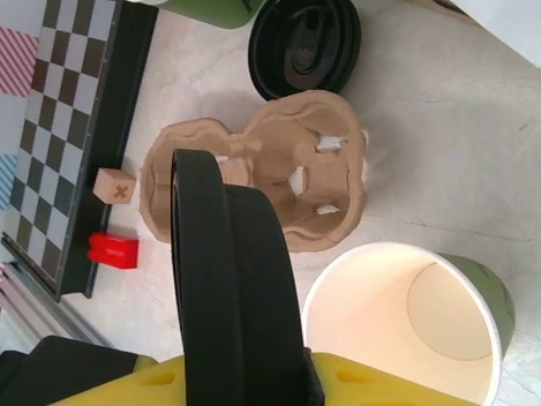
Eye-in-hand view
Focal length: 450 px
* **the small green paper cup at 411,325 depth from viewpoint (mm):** 303
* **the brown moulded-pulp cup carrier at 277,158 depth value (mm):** 353
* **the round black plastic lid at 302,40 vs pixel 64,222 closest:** round black plastic lid at 302,40
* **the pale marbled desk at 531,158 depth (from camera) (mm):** 265
